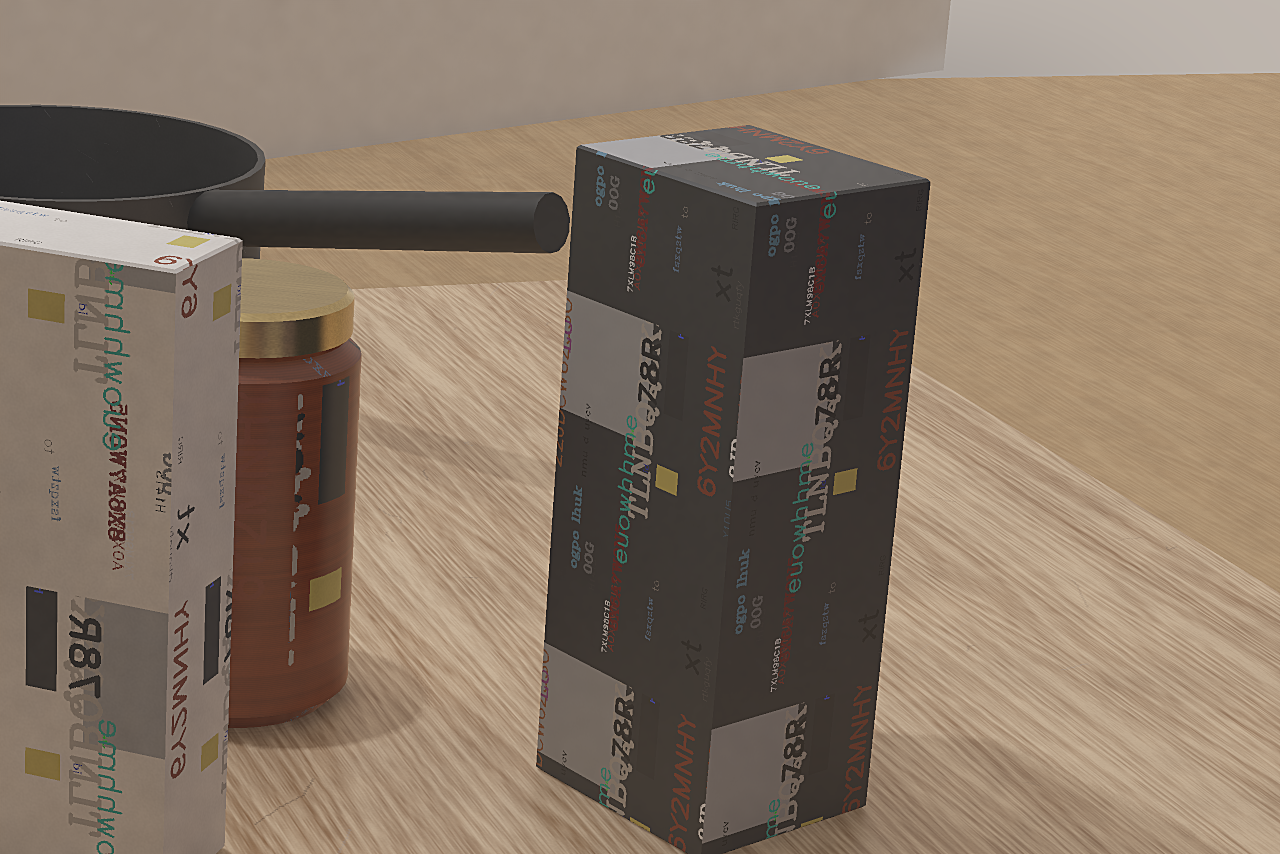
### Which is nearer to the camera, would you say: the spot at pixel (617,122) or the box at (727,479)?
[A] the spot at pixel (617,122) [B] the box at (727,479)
B

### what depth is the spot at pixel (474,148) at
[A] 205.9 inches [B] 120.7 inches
A

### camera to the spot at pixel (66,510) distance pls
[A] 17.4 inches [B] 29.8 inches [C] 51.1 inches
B

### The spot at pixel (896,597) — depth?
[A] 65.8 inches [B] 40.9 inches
B

